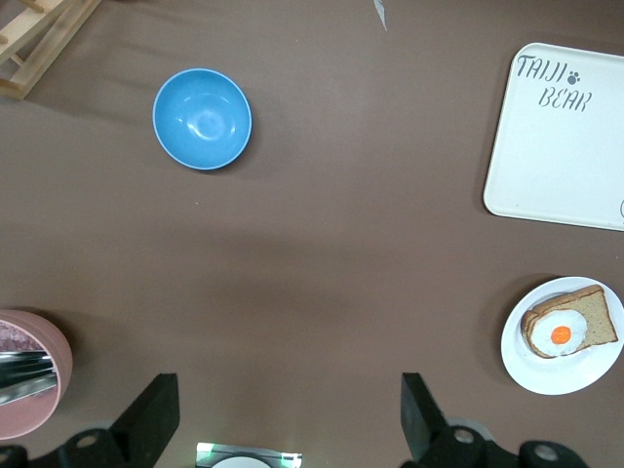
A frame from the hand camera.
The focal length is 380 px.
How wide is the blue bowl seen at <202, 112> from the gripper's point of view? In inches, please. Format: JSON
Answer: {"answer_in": 5.3}
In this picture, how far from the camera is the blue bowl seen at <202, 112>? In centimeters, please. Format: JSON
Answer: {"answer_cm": 54.8}
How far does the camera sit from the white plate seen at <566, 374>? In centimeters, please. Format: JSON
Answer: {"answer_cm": 67.0}
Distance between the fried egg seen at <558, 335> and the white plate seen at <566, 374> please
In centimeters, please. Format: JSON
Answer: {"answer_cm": 10.0}
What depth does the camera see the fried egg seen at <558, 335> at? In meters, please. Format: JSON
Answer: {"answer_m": 0.629}
